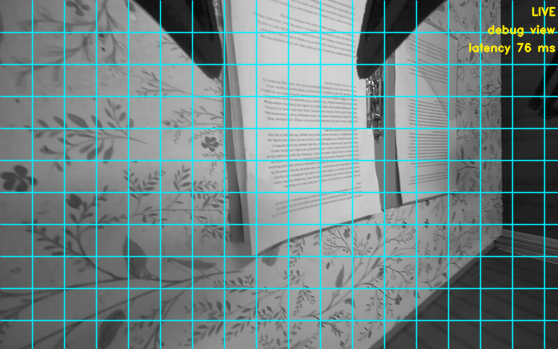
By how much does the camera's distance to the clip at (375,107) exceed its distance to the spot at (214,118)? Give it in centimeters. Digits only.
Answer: 10.2
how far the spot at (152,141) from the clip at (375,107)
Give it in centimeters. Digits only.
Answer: 28.8
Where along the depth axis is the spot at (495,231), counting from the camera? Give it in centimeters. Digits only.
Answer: 56.0
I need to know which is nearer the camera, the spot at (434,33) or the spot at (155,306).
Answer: spot at (155,306)
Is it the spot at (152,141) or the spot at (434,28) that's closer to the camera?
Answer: spot at (152,141)
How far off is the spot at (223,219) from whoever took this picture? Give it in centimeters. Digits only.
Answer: 20.1
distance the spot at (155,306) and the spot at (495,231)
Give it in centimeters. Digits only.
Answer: 81.0
